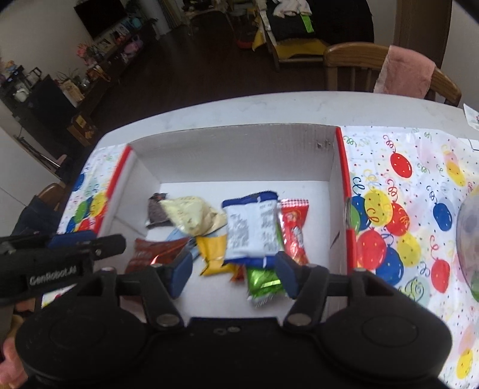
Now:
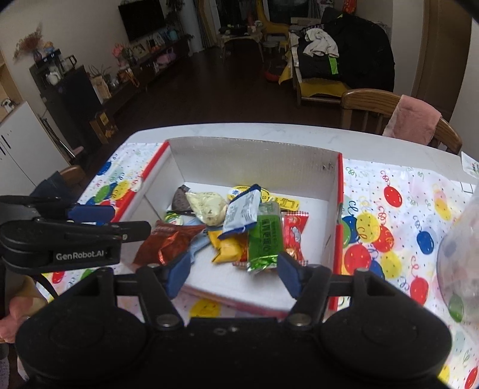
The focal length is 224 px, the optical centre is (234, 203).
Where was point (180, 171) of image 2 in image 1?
[152, 173]
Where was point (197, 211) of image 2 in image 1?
[176, 220]
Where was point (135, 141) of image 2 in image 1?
[105, 145]
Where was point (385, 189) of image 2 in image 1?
[391, 157]
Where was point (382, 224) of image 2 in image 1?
[394, 201]
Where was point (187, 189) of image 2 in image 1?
[163, 196]
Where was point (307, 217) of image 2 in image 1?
[307, 207]
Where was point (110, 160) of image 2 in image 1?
[83, 172]
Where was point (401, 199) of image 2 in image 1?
[410, 167]
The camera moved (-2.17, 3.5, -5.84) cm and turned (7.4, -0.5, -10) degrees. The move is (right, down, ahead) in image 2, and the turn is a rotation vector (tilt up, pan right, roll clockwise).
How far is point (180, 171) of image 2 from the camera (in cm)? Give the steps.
Same point in image 1: (152, 173)
Lens distortion: too large to triangulate
Estimated depth: about 41.4 cm
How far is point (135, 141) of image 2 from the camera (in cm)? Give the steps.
Same point in image 1: (105, 145)
Lens distortion: too large to triangulate
Estimated depth: about 57.5 cm
